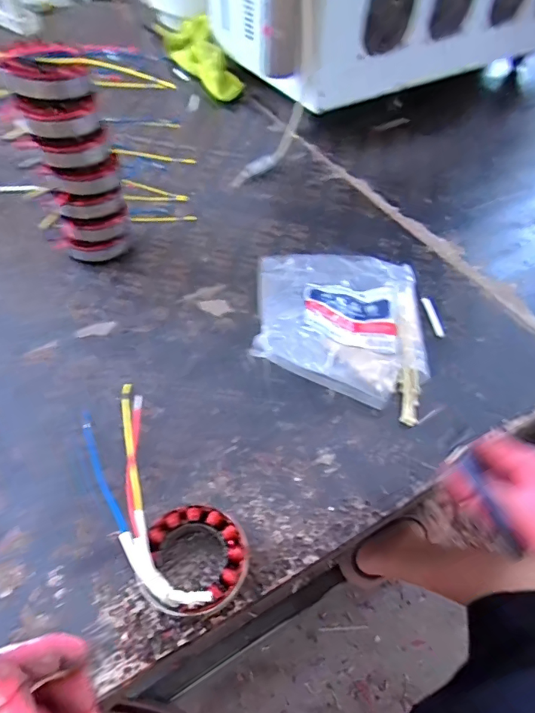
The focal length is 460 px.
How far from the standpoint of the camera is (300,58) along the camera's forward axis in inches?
30.83

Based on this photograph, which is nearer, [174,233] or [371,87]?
[174,233]

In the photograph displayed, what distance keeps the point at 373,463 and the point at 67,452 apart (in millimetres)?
303

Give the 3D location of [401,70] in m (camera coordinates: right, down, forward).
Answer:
(0.250, -0.526, 0.893)

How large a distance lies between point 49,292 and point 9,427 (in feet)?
0.638

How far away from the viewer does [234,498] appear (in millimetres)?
421

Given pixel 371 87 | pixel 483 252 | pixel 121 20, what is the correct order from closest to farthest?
pixel 483 252 < pixel 371 87 < pixel 121 20

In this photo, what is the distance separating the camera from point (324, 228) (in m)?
0.706

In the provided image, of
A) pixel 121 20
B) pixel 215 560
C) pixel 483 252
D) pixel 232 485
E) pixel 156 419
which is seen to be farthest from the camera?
pixel 121 20

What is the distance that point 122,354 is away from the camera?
0.530 metres

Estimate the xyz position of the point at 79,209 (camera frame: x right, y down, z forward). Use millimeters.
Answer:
(-229, -177, 578)

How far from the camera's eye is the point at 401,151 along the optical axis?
3.214 ft

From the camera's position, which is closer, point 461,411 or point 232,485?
point 232,485

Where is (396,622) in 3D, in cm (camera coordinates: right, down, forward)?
(24.9, 51.7, 83.8)

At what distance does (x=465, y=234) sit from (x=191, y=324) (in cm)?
43.6

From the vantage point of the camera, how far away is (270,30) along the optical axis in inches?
31.60

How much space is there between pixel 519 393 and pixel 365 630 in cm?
58.1

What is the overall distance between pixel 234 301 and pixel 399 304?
0.211 metres

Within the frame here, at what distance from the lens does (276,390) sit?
0.502 metres

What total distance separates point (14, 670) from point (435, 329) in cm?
52.6

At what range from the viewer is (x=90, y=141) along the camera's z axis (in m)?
0.542

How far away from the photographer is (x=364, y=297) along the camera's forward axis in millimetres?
587

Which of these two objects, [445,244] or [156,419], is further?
[445,244]
